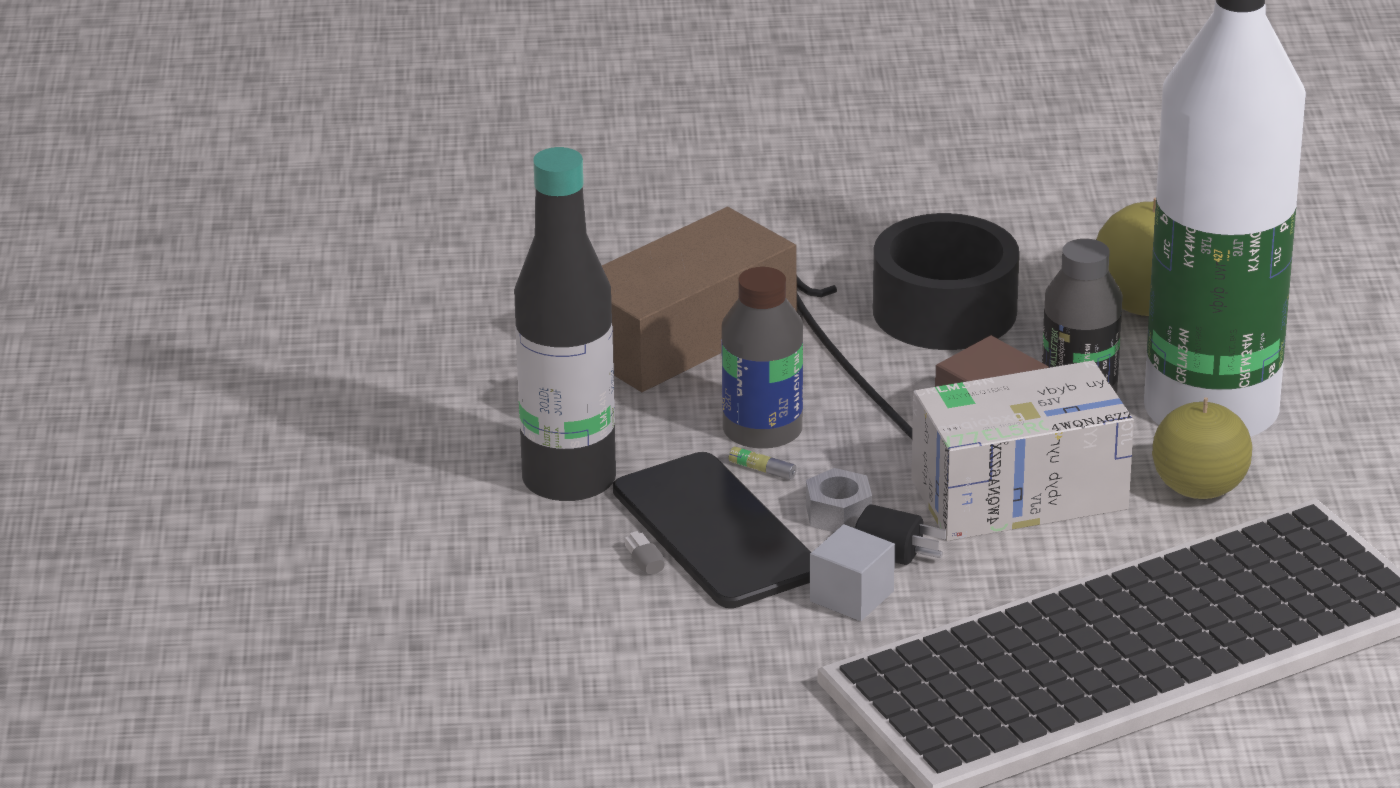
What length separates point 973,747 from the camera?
228.4cm

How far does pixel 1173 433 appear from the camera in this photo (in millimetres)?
2491

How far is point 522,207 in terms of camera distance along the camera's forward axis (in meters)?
2.826

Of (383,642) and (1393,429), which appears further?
(1393,429)

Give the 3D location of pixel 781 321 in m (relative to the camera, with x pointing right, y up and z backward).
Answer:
(0.051, 0.046, -2.530)

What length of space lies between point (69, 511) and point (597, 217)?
48.1 cm

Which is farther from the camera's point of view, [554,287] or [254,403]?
[254,403]

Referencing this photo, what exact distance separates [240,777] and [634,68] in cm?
86.5

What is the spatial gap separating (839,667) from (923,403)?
21.3cm

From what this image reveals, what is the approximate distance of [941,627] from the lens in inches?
93.88

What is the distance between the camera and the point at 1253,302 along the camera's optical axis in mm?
2516

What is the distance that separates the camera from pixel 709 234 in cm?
268.1

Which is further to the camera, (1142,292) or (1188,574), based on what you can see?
(1142,292)

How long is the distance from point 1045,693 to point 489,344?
532 mm

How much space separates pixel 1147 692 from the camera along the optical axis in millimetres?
2325

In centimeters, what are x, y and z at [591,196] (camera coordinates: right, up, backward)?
(-7.7, 14.0, -283.7)

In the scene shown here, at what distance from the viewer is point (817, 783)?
89.97 inches
